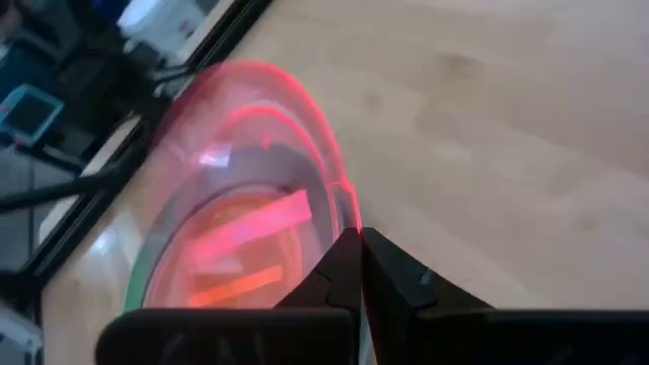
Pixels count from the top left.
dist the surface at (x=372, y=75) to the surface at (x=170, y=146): 32 cm
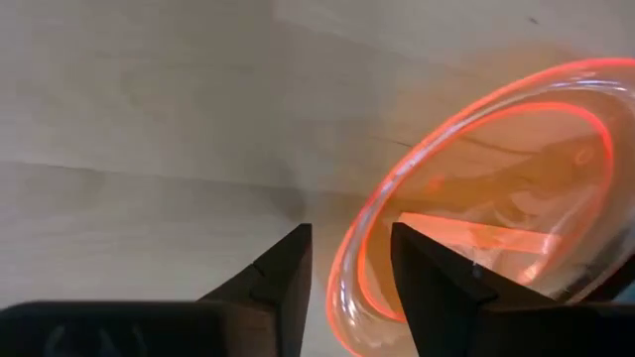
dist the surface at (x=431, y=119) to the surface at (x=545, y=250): 10 cm
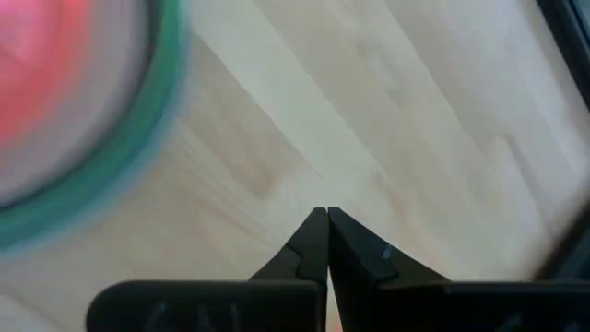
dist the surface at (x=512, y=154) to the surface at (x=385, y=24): 20 cm
